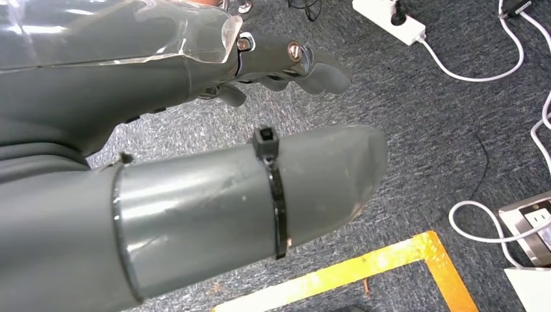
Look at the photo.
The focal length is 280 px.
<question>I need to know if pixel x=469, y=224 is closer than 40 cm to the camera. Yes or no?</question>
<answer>No.</answer>
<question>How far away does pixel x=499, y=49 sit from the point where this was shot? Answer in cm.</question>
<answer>Somewhere near 61.5 cm.</answer>
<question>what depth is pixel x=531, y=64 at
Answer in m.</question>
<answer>Roughly 0.582 m from the viewpoint.</answer>
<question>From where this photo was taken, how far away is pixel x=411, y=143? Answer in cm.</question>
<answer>60.6 cm, roughly.</answer>
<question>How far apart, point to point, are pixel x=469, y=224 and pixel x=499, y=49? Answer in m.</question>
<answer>Estimated: 0.398 m.</answer>
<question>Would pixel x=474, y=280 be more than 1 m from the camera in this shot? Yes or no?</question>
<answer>No.</answer>
